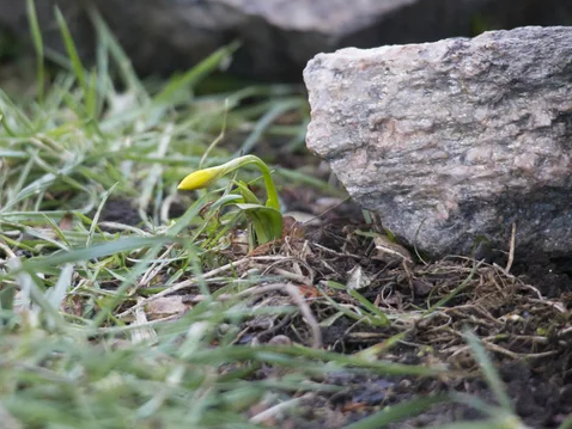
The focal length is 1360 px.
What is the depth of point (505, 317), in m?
0.833
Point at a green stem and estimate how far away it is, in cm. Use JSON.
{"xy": [263, 171], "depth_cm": 90.7}
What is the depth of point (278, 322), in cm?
84.1
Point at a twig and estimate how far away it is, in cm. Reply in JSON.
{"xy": [297, 301], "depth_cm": 79.2}
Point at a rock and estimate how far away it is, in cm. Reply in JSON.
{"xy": [455, 138], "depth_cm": 88.2}
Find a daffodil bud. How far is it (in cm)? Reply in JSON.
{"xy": [201, 178], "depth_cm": 87.2}
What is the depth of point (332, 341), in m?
0.828
